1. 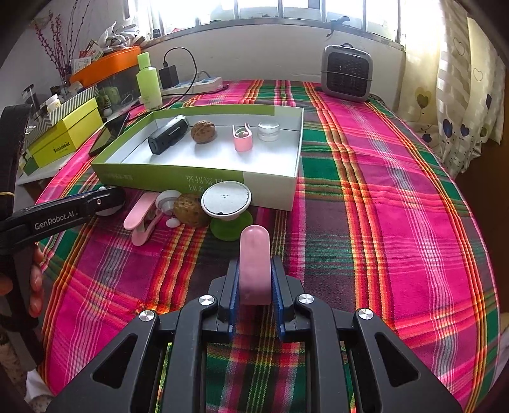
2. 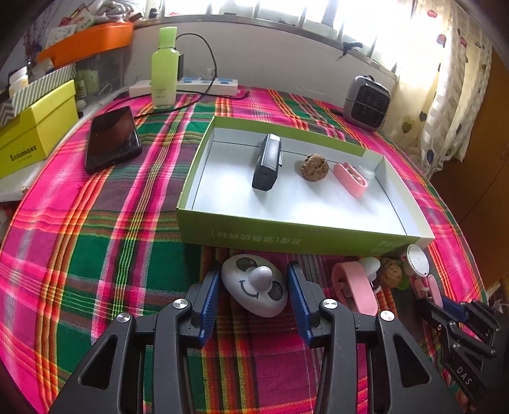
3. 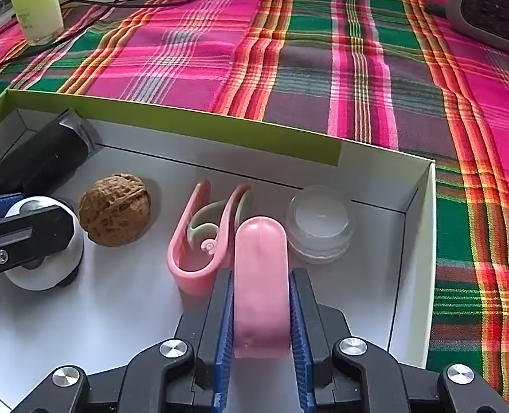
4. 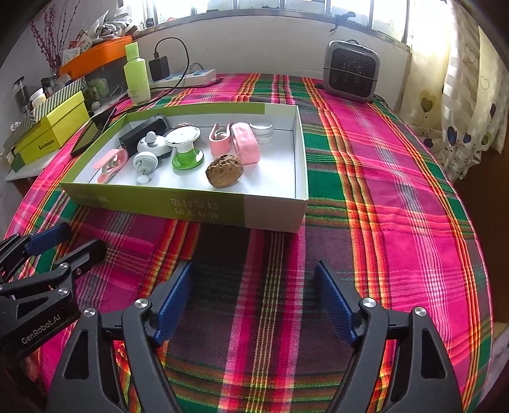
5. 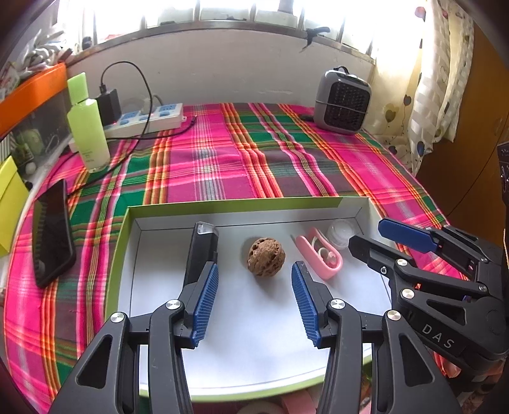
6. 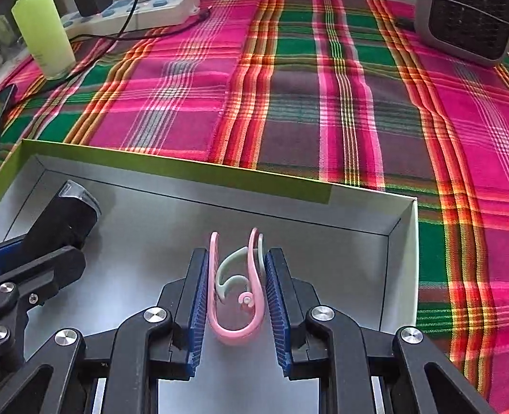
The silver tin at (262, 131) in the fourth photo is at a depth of 19 cm.
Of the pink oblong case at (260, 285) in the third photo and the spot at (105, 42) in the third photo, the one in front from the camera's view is the pink oblong case at (260, 285) in the third photo.
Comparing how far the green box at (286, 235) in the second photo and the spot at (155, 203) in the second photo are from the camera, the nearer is the green box at (286, 235) in the second photo.
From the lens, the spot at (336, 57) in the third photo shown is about 23 cm away.
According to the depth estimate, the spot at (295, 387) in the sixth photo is 11 cm from the camera.
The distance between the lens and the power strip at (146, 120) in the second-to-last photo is 28 cm.
